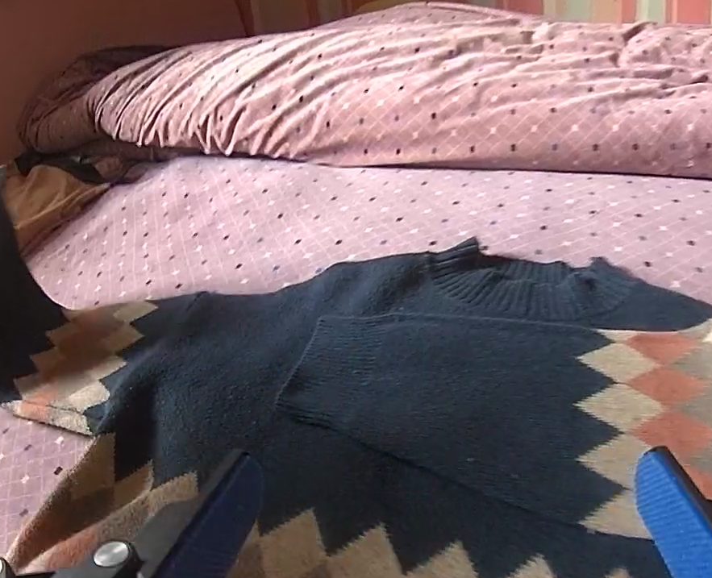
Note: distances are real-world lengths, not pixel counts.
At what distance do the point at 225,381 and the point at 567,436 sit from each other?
24.6 centimetres

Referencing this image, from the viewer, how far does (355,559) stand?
0.234m

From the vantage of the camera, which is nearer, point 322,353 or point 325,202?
point 322,353

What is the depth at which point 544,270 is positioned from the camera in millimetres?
412

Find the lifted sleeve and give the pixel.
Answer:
(2, 297)

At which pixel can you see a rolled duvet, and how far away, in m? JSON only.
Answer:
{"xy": [526, 96], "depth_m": 0.588}

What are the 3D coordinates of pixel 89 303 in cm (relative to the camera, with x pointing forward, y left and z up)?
(54.2, 32.7, -1.4)

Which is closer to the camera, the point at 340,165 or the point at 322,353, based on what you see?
the point at 322,353

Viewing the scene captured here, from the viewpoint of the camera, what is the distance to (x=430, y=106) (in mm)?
629

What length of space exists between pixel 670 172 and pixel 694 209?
9.8 centimetres

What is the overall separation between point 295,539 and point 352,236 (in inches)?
13.57

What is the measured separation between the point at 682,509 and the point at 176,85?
0.940 m

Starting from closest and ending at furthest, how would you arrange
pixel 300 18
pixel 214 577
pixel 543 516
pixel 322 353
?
pixel 214 577, pixel 543 516, pixel 322 353, pixel 300 18

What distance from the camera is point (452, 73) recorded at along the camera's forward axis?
64.4 centimetres

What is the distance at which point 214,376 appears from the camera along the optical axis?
37.0 cm

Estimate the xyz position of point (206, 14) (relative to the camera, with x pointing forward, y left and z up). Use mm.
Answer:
(1494, 560, 944)

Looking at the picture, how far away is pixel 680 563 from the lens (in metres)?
0.074

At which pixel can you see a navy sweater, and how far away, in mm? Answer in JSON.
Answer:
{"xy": [462, 378], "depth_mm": 323}

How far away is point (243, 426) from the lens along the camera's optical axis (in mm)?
326

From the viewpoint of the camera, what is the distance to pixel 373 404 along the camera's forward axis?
321 millimetres
